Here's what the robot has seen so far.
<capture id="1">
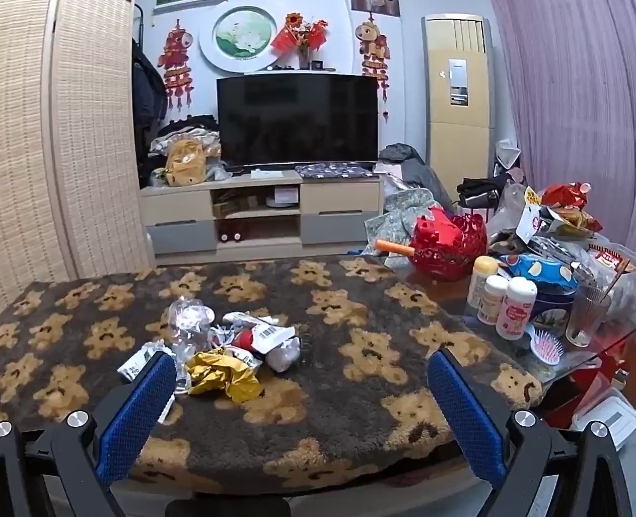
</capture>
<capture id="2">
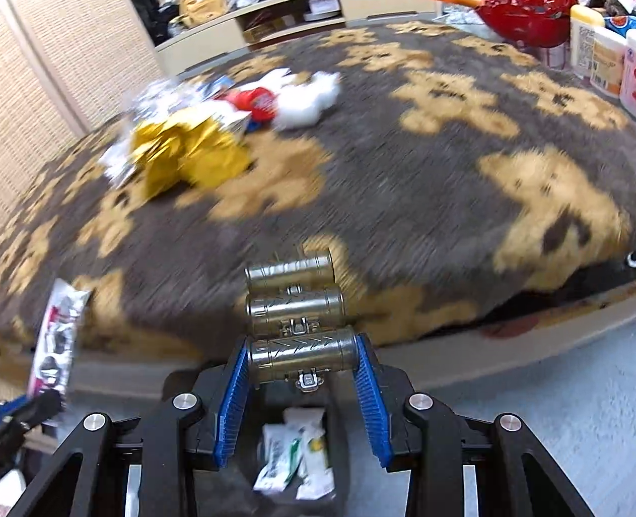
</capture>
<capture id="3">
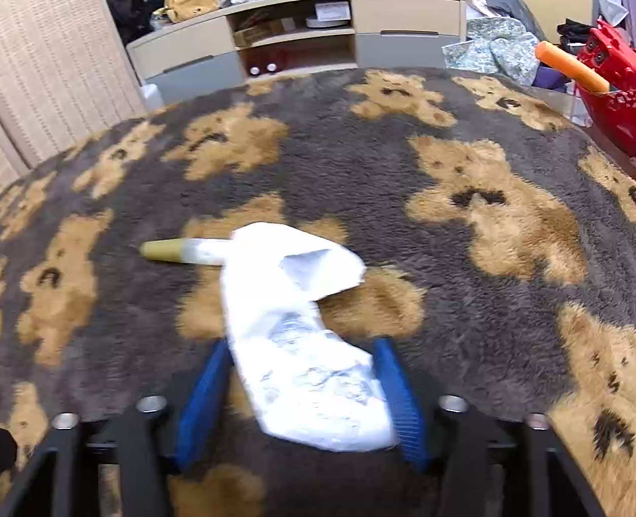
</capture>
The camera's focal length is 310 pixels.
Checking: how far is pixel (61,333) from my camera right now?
Depth: 13.8 centimeters.

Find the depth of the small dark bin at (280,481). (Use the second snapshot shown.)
The depth is 36.9 centimeters.

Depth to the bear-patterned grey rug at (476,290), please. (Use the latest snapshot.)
Approximately 12.7 centimeters.

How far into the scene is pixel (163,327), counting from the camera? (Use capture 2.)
17.9 centimeters, roughly.

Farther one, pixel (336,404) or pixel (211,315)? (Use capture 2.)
Looks like pixel (336,404).

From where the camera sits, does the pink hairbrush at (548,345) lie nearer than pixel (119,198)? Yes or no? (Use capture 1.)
yes

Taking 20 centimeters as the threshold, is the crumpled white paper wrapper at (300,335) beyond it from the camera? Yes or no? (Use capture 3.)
no

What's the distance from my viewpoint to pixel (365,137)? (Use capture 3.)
21.2 centimeters or so.

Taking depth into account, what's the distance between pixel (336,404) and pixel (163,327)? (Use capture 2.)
34.6 centimeters or so.

